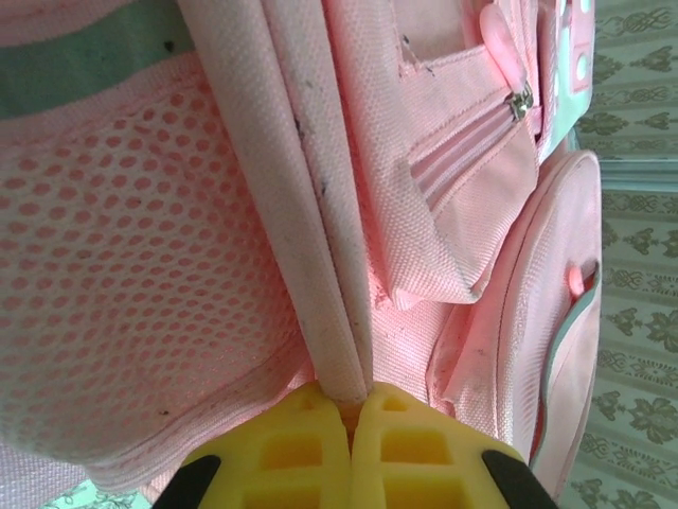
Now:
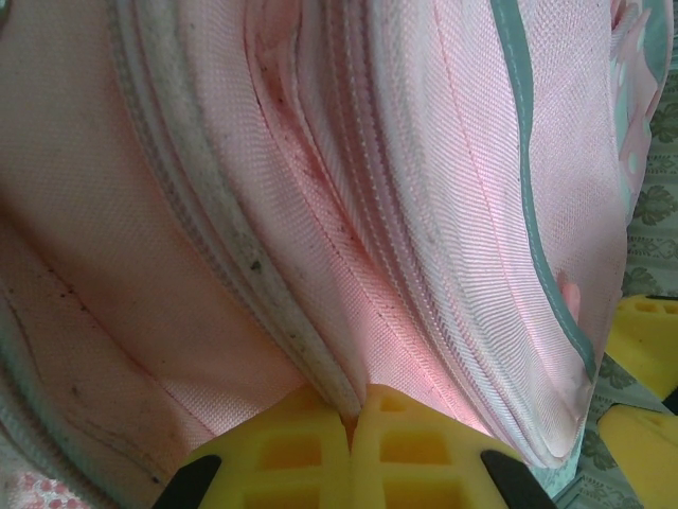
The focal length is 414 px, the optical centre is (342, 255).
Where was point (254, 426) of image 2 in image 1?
on the gripper
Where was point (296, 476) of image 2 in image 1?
on the gripper
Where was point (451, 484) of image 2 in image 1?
on the gripper
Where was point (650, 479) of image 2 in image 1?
out of view
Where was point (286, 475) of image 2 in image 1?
on the gripper
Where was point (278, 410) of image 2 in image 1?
on the gripper
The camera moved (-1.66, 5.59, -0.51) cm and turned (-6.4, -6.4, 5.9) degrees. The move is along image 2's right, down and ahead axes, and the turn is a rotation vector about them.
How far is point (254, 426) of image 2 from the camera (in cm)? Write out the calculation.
Match in image 1: it moves with the camera, so can't triangulate
Estimated depth ≈ 7.3 cm
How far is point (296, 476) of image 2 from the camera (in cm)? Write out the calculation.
Match in image 1: it moves with the camera, so can't triangulate
Estimated depth ≈ 5.9 cm
